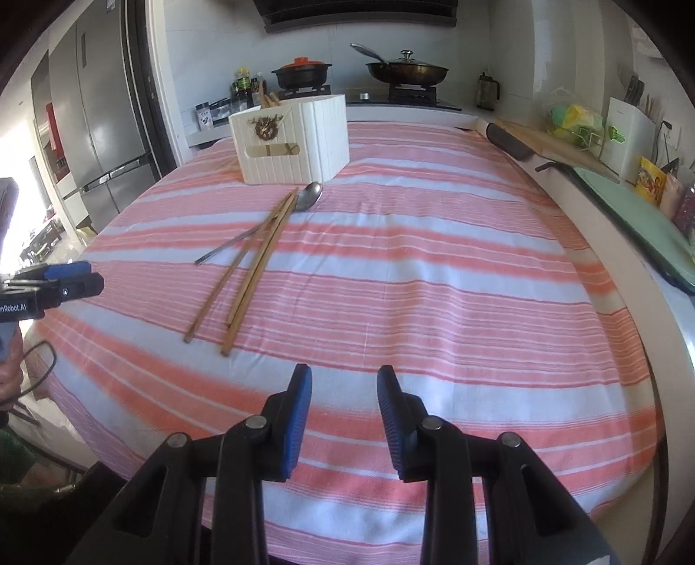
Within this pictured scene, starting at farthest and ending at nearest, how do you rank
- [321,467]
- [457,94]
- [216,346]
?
[457,94] > [216,346] > [321,467]

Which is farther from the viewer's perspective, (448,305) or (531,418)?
(448,305)

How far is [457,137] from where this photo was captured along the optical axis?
54.8cm

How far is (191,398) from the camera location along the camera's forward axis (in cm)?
15.0

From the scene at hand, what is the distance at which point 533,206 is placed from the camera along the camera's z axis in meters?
0.297

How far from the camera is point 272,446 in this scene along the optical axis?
70mm

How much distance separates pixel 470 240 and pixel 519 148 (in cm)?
34.0

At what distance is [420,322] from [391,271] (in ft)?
0.194

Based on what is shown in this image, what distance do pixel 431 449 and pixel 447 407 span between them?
0.081 meters

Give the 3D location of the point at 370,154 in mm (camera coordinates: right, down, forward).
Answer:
(51, -267, 434)

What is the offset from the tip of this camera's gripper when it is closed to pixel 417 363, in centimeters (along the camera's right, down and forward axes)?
(4.6, 0.3, 3.1)

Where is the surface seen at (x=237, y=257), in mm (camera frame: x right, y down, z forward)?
(-106, -44, 253)

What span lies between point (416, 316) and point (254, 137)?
1.108ft

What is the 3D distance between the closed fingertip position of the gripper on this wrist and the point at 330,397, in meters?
0.031

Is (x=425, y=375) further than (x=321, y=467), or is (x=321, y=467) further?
(x=425, y=375)

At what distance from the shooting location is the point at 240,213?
32.3 cm

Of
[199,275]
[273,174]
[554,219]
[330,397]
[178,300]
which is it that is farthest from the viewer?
[273,174]

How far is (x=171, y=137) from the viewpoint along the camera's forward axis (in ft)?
2.270

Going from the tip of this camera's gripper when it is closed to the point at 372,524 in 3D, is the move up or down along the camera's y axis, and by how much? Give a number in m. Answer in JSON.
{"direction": "down", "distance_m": 0.079}

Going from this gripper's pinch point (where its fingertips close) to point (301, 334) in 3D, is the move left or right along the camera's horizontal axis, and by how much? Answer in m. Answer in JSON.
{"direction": "left", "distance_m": 0.031}

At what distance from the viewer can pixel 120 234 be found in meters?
0.350

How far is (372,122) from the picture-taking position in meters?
0.669

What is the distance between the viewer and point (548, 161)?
0.293 metres

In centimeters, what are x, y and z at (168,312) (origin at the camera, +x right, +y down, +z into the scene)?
(-16.2, 1.1, 21.0)

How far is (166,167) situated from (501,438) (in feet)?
3.876

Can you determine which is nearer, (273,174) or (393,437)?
(393,437)

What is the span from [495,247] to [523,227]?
7.5 cm
